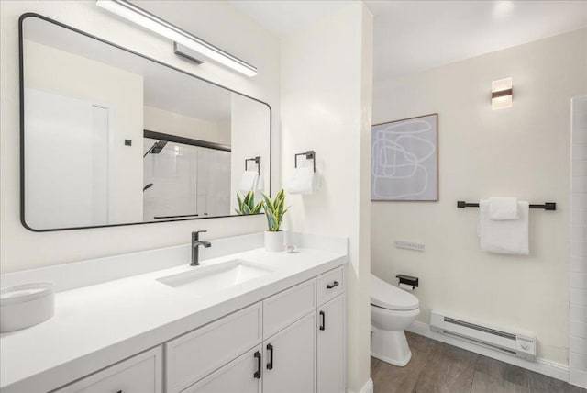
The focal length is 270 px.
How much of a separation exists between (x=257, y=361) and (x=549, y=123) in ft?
8.05

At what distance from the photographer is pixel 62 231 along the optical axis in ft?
3.41

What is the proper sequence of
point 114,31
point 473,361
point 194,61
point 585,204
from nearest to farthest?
point 114,31, point 194,61, point 585,204, point 473,361

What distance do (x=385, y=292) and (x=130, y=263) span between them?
1.83m

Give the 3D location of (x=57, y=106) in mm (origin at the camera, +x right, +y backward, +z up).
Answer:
(-911, -1029, 345)

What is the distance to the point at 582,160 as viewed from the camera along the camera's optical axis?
1.75 m

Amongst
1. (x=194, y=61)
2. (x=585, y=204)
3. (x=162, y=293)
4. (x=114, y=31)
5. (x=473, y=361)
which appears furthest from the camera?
(x=473, y=361)

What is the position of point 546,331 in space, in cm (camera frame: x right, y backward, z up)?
(183, -193, -97)

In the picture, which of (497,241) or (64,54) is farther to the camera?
(497,241)

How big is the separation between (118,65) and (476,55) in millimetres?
2562

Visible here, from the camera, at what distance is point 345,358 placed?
1.61m

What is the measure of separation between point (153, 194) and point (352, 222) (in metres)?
1.11

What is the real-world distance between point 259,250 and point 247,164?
0.57 meters

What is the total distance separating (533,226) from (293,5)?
2284mm

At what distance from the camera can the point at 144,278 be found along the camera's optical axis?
1156mm

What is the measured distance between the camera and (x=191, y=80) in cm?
146

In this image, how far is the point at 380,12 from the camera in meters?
1.70

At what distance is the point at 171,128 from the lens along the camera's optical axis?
1392 mm

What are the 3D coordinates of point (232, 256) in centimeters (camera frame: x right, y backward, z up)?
(-36, -158, -36)

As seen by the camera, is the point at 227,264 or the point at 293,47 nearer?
the point at 227,264

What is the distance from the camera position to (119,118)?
3.93 feet

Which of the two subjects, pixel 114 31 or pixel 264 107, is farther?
pixel 264 107

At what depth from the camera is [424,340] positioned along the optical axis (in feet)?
7.75
